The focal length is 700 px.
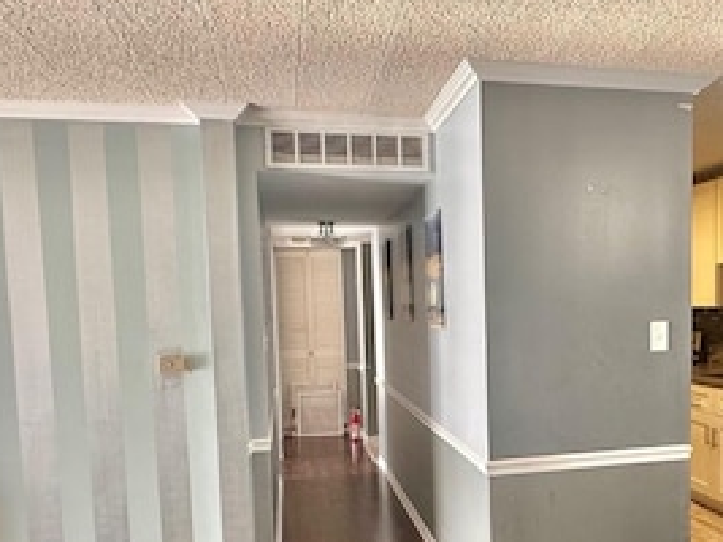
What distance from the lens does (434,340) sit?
3752mm

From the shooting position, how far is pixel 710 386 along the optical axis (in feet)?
14.1

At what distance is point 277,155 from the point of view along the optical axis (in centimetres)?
363

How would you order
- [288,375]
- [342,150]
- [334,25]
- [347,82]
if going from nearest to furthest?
[334,25] → [347,82] → [342,150] → [288,375]

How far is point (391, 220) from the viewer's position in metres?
5.40

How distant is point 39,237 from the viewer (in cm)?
344

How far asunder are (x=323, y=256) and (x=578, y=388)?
17.1 feet

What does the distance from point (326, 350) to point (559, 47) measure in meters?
5.60

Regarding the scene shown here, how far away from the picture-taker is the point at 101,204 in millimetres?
3466

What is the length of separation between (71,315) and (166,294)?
428 mm

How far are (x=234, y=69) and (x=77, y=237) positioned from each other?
45.4 inches

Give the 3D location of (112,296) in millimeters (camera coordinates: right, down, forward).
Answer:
(-1130, 153, 3459)

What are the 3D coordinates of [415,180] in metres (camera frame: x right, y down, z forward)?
(0.32, -0.45, 3.76)

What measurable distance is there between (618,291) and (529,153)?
2.24 ft

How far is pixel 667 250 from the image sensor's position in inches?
112

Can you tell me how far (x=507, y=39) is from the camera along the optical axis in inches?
100

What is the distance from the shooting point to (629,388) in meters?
2.81

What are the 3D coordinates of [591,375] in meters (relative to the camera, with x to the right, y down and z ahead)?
(0.98, 0.45, 2.79)

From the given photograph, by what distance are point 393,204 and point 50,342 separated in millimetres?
2285

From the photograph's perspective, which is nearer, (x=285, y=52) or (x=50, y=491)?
(x=285, y=52)

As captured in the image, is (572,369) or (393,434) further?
(393,434)

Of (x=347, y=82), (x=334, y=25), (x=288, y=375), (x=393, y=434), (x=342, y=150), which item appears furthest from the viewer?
(x=288, y=375)

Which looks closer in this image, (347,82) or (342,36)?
(342,36)
